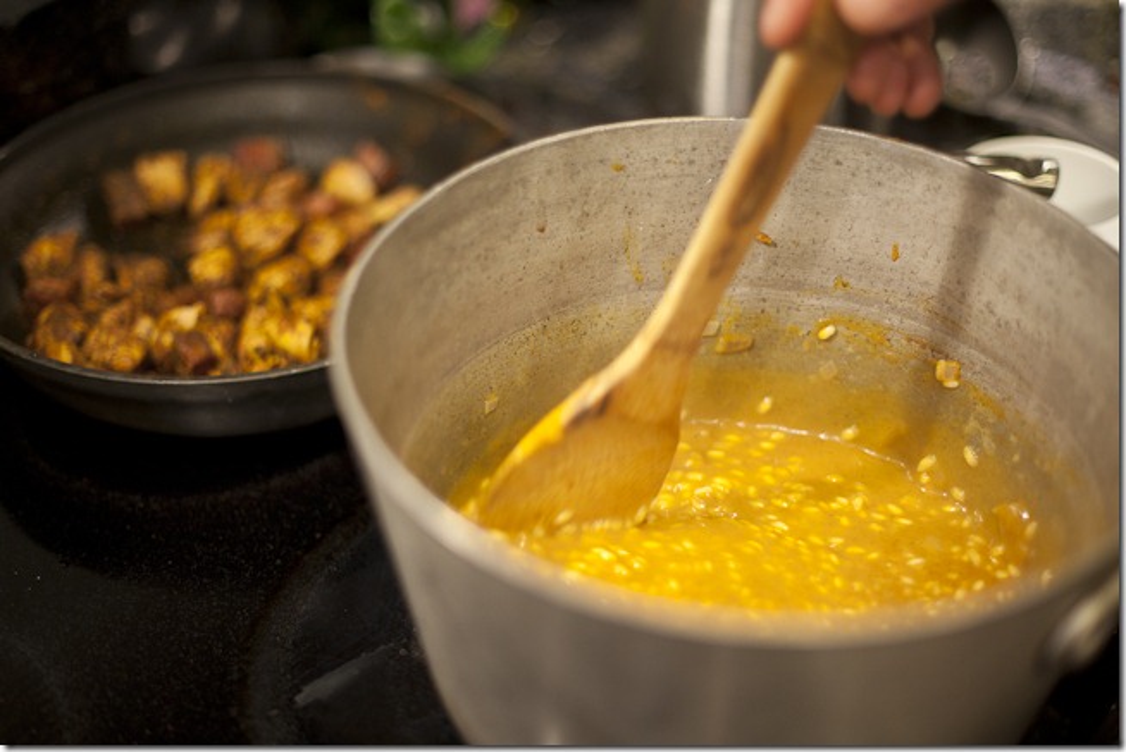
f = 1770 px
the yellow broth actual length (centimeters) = 20.0
